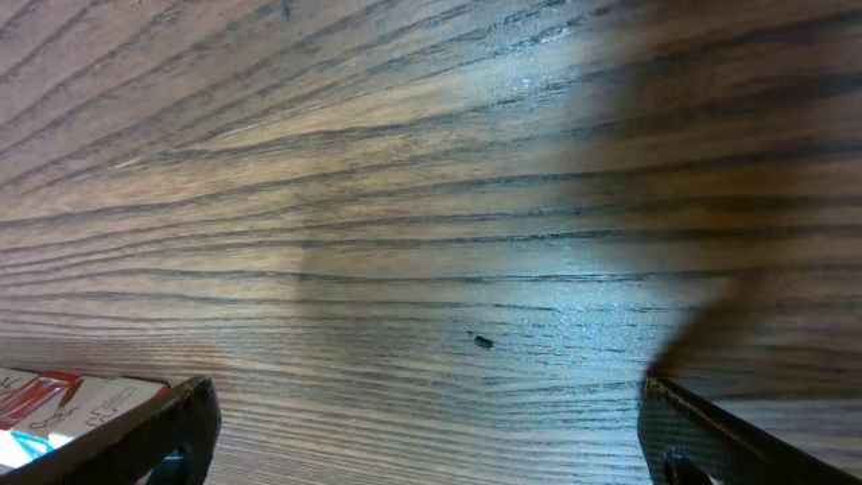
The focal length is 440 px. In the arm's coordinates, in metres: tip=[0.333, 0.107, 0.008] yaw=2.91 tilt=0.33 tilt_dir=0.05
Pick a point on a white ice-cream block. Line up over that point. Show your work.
White ice-cream block: pixel (127, 392)
Where the gripper would land: (449, 344)
Gap right in the picture ~ -0.129 m
Gap up in the picture ~ -0.059 m
Picture right, in the arm's axes = (cos(yaw), sin(yaw)) = (cos(2.91), sin(2.91)) = (-0.973, 0.230)
Picture up, in the arm's axes = (-sin(yaw), cos(yaw)) = (-0.230, -0.973)
Move = gap right * picture right + gap up * picture up = -0.129 * (-0.973, 0.230) + (-0.059) * (-0.230, -0.973) = (0.139, 0.028) m
New position = tip + move = (0.333, 0.107) + (0.139, 0.028) = (0.472, 0.135) m
Length of the move = sqrt(0.139**2 + 0.028**2) = 0.142 m
Already lined up (within 0.02 m)? 0.142 >= 0.02, so no
